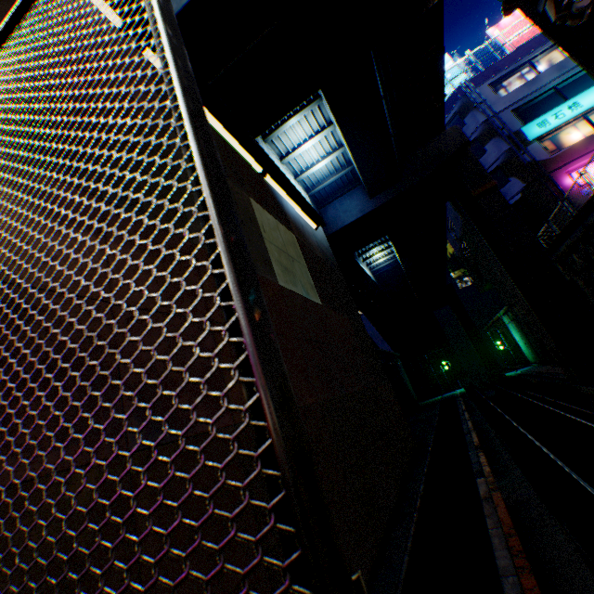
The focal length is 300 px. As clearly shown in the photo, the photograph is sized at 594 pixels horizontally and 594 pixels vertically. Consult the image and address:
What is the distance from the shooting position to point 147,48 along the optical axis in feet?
9.48

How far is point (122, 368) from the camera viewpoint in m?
2.97

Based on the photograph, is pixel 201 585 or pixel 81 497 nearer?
pixel 81 497

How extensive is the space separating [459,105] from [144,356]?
29.2 meters

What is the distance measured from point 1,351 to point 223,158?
7467 mm

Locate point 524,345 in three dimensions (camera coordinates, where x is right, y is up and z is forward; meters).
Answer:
(23.65, -5.06, 30.83)

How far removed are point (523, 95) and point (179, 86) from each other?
97.5 feet

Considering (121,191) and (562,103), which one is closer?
(121,191)

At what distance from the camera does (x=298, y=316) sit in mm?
7828

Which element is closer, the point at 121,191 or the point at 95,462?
the point at 95,462

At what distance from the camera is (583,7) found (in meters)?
2.97

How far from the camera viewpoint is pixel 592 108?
19.2 metres

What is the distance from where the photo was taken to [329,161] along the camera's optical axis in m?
16.9

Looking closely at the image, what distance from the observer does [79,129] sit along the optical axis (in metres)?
3.96

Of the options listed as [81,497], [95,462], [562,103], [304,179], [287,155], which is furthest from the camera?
[562,103]

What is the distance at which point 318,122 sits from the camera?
48.6 ft

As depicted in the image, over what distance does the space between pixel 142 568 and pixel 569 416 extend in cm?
1758

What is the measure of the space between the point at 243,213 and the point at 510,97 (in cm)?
2495

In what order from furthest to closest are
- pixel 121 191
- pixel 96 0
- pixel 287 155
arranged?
pixel 287 155, pixel 96 0, pixel 121 191

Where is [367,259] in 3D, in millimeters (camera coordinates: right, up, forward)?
(7325, 3929, 31047)

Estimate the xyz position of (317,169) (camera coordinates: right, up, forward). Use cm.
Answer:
(121, 737, 1716)

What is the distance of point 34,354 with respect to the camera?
2385 mm

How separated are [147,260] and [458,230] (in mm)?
34197
